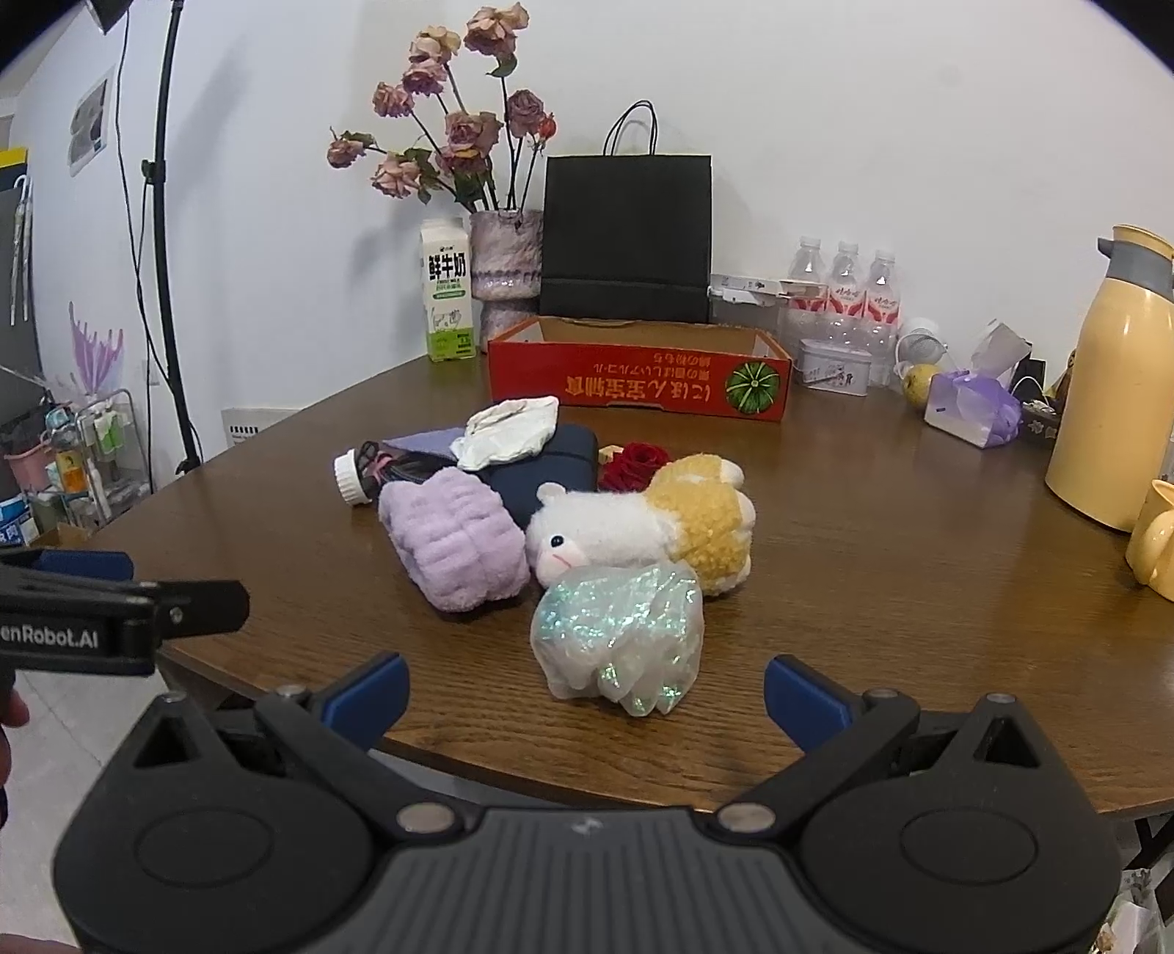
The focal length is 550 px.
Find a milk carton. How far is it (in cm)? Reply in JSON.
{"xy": [446, 256], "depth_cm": 74.2}
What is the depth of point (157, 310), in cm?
112.1
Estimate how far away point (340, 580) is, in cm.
29.5
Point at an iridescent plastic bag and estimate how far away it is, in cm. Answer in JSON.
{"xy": [613, 634], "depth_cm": 18.8}
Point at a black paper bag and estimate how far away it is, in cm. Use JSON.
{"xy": [625, 223], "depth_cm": 69.6}
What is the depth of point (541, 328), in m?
0.757
